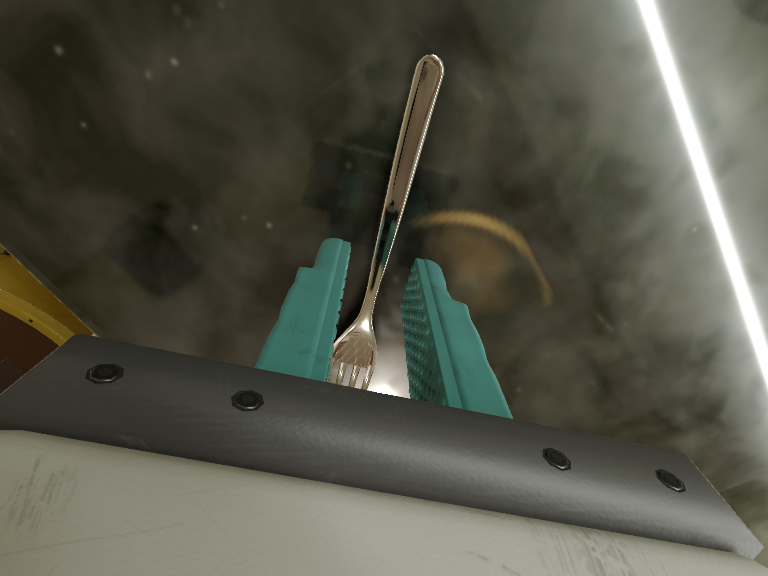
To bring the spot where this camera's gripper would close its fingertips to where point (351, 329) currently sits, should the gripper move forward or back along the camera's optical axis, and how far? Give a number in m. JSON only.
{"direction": "forward", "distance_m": 0.026}

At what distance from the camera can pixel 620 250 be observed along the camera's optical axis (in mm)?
208

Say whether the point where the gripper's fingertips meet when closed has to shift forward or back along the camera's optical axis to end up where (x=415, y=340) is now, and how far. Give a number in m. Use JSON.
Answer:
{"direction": "back", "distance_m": 0.043}

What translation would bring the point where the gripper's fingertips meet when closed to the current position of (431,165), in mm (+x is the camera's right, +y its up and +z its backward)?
(24, 48, -5)

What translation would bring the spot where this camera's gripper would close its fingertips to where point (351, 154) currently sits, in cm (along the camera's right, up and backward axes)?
(-1.1, 5.2, -0.3)

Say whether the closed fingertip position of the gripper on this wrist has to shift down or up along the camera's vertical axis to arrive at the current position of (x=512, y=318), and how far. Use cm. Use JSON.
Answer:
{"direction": "down", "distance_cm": 2.1}

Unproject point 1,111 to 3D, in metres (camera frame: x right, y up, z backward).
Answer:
(-0.157, 0.073, -0.181)

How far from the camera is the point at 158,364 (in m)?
0.069

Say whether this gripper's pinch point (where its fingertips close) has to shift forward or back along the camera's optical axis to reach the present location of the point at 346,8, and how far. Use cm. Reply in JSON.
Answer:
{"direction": "back", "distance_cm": 1.9}

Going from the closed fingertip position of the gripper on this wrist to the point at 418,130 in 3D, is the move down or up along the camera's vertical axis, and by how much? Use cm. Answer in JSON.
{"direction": "up", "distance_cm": 6.0}

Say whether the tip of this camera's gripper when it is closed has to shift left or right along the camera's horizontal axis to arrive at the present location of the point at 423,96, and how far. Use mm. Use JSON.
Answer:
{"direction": "right", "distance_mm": 19}

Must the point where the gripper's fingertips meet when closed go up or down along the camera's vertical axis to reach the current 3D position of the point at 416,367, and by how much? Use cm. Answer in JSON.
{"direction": "down", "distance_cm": 2.9}

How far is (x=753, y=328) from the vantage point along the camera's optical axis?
22.5 cm

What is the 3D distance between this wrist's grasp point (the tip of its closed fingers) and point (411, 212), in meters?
0.036

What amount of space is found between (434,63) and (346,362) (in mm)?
144

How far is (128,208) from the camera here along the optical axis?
198 mm

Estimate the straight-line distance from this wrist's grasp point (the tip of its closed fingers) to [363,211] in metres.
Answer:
0.033

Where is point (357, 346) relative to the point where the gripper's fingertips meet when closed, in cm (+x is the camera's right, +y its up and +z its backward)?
(-1.0, -3.4, -3.4)
